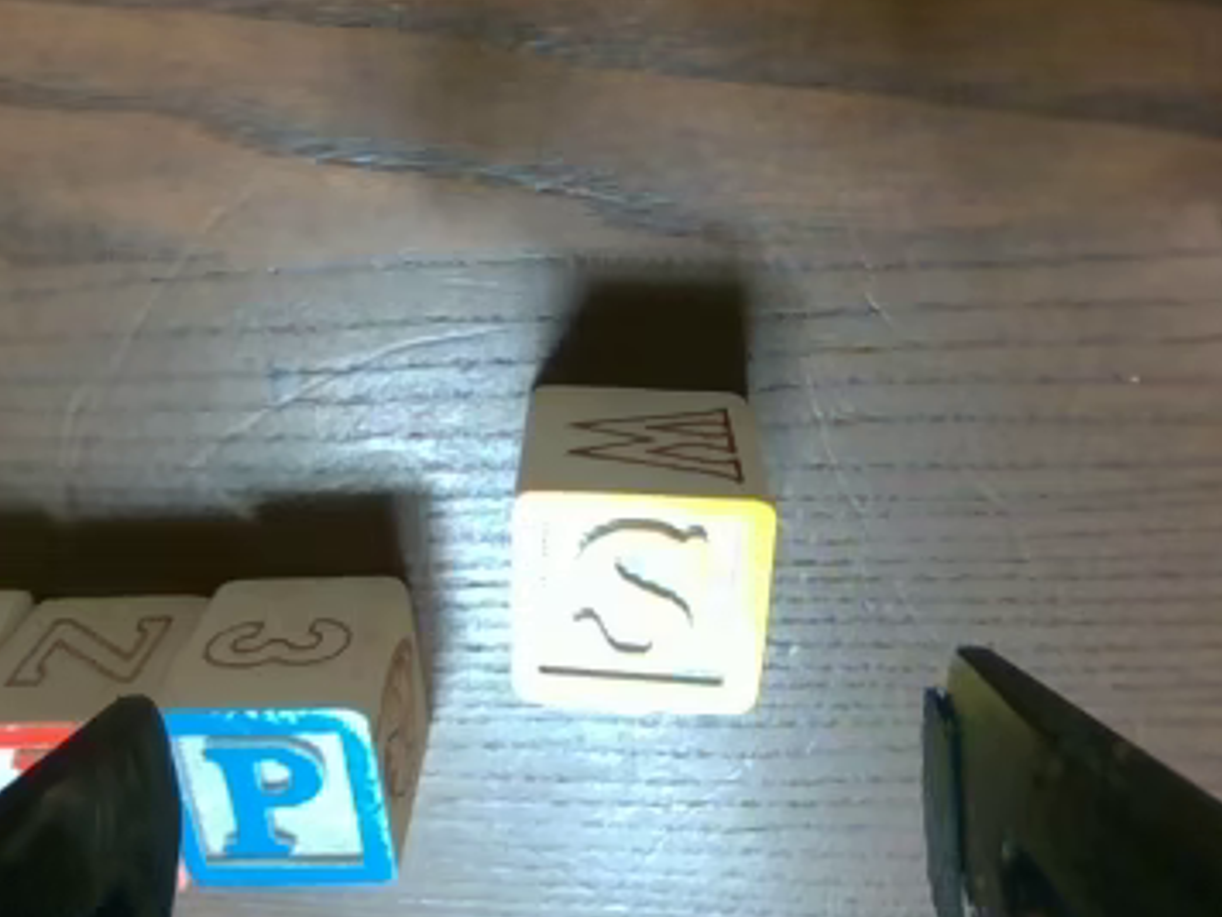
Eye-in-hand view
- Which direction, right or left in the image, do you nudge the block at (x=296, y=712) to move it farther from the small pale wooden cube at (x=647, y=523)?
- left
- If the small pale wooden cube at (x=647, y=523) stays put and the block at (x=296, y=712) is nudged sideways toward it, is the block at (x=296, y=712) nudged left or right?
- right
